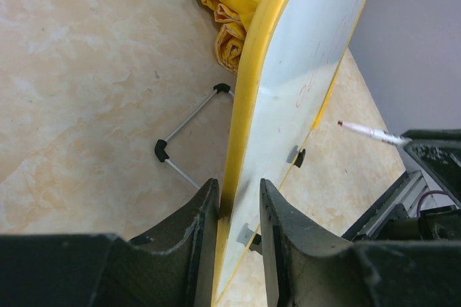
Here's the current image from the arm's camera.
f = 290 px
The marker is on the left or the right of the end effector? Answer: right
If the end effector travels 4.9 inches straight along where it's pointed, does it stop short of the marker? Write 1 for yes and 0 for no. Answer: 0
